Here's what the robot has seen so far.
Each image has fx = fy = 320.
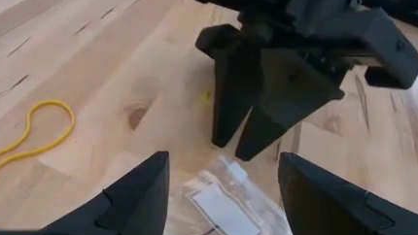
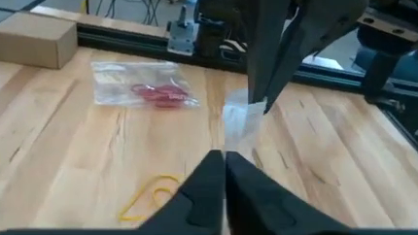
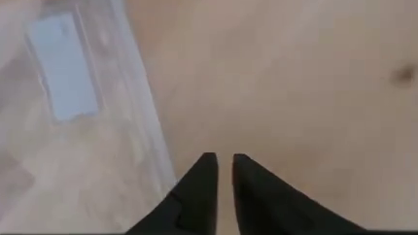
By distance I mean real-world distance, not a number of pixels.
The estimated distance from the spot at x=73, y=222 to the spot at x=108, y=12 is 9.6 centimetres.
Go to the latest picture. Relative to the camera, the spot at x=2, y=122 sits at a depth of 13.7 centimetres.
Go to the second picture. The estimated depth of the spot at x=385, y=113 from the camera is 64.2 centimetres.
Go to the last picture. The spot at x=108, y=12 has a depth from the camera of 14.1 centimetres.
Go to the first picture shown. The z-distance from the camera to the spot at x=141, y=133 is 24.3 centimetres.
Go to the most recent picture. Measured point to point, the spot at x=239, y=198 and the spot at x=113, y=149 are 7.0 centimetres apart.
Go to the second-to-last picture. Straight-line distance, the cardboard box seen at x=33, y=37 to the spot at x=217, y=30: 32.2 centimetres.
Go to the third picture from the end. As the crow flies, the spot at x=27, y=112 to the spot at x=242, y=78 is 16.3 centimetres.
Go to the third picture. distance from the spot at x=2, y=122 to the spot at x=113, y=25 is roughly 6.7 centimetres
